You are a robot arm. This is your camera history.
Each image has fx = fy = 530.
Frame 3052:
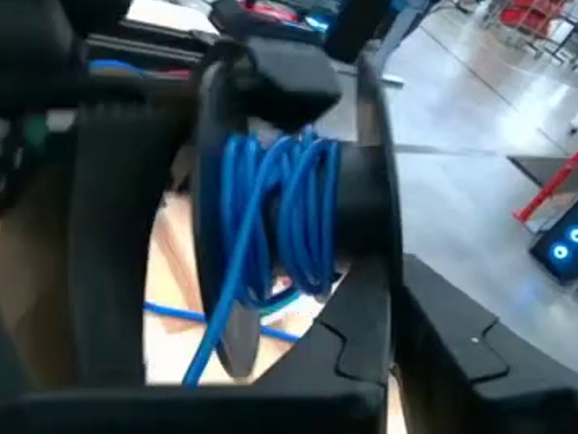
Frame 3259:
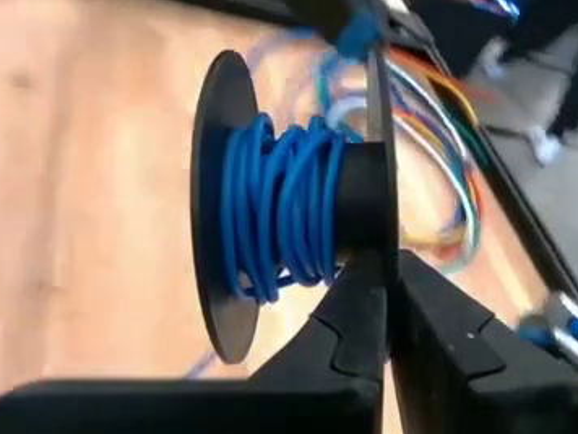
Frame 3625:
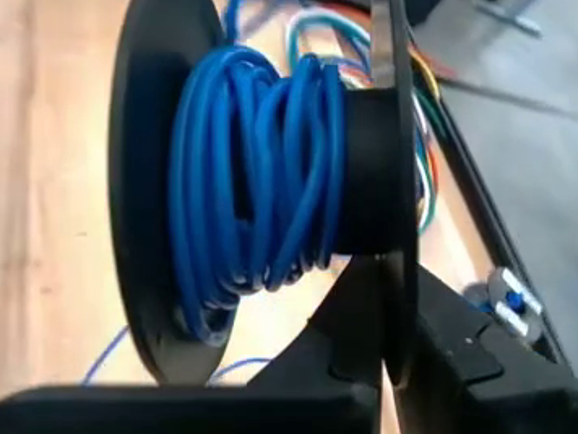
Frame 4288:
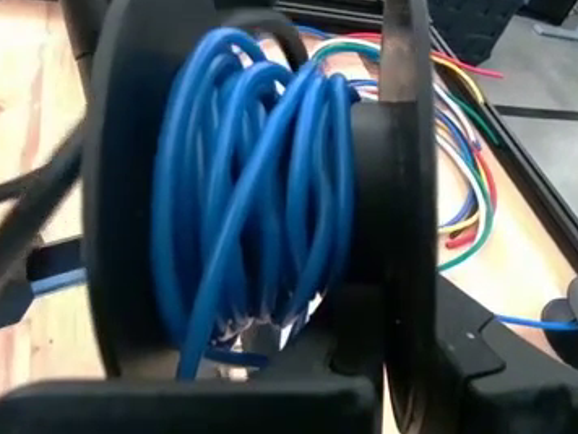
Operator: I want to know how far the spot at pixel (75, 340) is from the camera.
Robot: 29.4 cm.
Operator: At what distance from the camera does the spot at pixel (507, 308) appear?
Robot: 38.5 cm.
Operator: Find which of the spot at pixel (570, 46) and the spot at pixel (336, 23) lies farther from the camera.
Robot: The spot at pixel (570, 46).
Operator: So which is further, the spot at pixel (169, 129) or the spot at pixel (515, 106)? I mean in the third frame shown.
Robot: The spot at pixel (515, 106).
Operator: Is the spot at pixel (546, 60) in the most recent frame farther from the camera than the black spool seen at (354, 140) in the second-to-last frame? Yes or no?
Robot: Yes.
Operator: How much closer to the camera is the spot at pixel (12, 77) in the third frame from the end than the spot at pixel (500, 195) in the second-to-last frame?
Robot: 169.7 cm.
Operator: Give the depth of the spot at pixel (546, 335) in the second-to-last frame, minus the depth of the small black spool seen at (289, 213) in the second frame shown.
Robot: 35.5 cm.
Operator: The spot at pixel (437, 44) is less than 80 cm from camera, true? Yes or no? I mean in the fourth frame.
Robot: Yes.
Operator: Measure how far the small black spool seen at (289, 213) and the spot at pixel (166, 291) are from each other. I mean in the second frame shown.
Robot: 24.4 cm.
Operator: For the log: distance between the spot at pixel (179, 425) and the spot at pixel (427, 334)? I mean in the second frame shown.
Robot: 4.6 cm.
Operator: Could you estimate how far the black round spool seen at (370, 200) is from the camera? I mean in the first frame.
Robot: 10.8 cm.
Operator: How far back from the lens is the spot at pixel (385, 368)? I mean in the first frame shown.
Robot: 6.1 cm.
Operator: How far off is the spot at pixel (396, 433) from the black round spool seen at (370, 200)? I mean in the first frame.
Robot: 31.4 cm.
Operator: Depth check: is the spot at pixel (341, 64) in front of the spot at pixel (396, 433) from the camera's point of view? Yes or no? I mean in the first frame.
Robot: No.
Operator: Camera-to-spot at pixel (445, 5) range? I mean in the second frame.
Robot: 205.4 cm.
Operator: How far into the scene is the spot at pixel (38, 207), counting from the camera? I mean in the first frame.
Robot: 9.0 cm.
